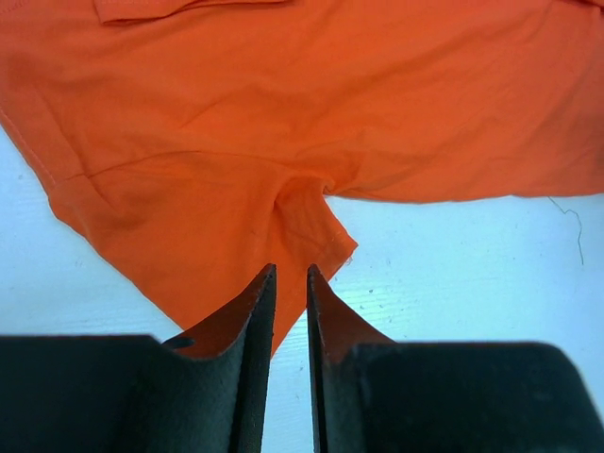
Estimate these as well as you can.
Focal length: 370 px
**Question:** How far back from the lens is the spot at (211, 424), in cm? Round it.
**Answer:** 6 centimetres or so.

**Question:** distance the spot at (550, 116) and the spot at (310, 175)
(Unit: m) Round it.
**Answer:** Somewhere around 0.27 metres.

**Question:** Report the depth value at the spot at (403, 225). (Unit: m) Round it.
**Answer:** Approximately 0.32 metres.

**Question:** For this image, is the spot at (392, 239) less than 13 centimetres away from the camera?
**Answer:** no

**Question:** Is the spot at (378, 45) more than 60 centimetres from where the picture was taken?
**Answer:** no

